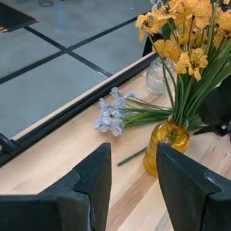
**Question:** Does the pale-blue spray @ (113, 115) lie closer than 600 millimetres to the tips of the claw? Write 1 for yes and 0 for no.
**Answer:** 1

